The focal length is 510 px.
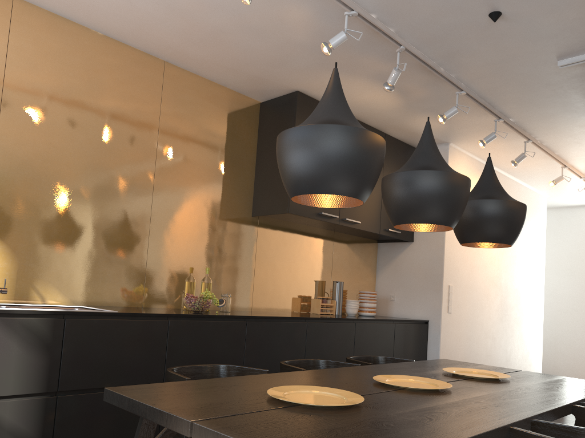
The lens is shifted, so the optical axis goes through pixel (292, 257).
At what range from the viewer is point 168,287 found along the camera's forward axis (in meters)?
3.91

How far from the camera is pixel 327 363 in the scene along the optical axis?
10.2 feet

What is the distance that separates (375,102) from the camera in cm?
443

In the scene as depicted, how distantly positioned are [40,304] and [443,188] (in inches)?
95.6

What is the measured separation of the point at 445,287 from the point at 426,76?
2323 millimetres

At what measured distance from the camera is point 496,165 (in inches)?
241

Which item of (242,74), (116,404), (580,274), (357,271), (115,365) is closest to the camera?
(116,404)

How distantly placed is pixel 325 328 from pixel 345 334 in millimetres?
274

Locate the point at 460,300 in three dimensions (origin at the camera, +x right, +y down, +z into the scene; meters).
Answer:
(1.84, 0.48, 5.55)

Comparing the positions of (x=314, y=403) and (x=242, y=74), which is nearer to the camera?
(x=314, y=403)

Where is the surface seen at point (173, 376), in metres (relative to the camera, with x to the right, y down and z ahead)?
(-0.53, 0.53, 2.25)

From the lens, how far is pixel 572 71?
3623 millimetres

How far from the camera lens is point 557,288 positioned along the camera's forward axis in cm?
820

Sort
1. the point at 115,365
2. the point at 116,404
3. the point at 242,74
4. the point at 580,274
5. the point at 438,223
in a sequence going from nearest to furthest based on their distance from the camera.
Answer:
1. the point at 116,404
2. the point at 438,223
3. the point at 115,365
4. the point at 242,74
5. the point at 580,274

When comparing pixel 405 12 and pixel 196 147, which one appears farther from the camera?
pixel 196 147

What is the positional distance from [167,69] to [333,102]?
251cm

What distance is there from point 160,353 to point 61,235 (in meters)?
1.06

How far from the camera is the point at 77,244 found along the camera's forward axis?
11.2 feet

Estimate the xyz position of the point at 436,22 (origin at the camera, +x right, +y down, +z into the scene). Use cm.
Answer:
(89, -145, 311)

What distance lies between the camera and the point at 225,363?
3417 mm

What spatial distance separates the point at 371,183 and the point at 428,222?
1.80 feet

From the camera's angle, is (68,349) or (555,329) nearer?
(68,349)

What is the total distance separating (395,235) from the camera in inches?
209
